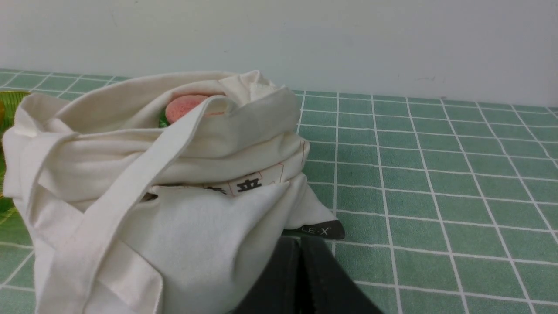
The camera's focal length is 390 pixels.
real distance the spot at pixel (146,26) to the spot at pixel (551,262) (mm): 496
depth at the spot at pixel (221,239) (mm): 220
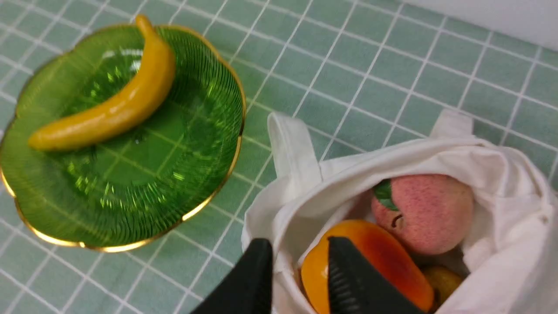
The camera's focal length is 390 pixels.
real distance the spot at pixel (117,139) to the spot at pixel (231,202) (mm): 132
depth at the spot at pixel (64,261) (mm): 386
